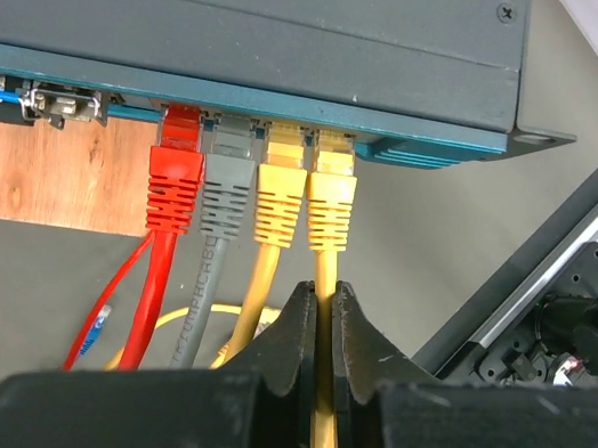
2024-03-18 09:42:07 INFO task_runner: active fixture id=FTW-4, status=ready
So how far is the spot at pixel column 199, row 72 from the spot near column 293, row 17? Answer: 2.5 cm
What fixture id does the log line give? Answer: The fixture id is FTW-4.
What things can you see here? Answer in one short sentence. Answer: A dark box with coloured network cables plugged in, a piece of wood, black gripper fingers and some dark equipment at the right.
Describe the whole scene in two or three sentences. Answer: A row of coloured network cables is plugged into the edge of a dark grey and teal box, above a grey surface with a piece of light wood on it. Black gripper fingers reach up from the bottom around one of the cables. Part of a dark frame with black fittings shows at the right.
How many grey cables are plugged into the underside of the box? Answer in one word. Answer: One
